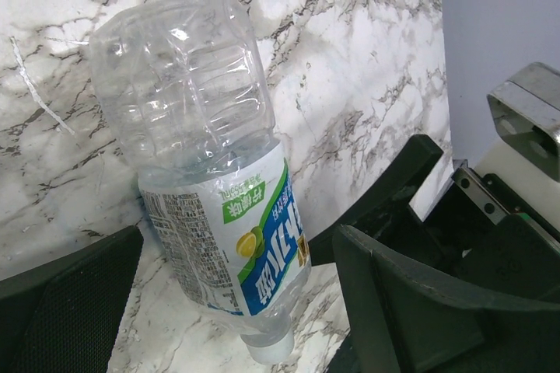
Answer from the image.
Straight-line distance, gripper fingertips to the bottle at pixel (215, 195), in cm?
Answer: 2.2
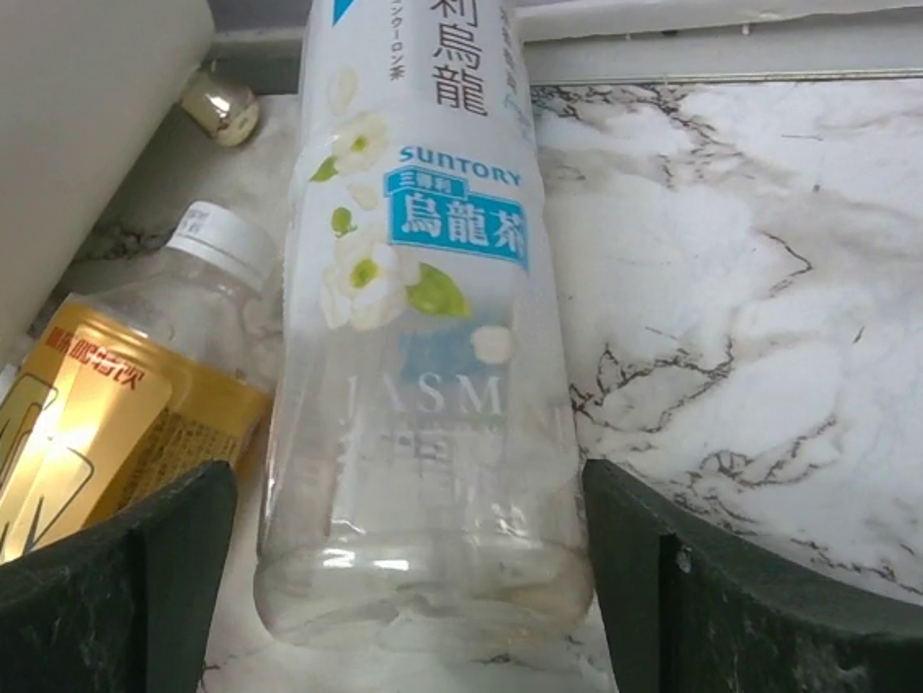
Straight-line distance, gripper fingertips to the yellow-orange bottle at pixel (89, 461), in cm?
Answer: 9.1
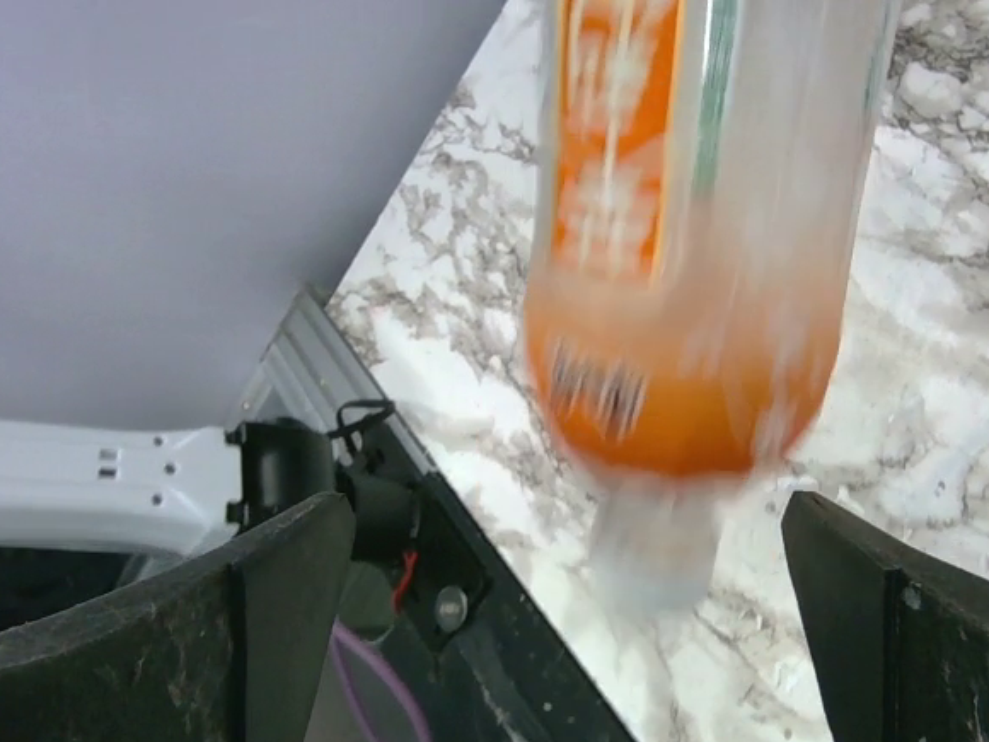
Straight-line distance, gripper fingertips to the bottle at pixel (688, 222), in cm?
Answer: 6.1
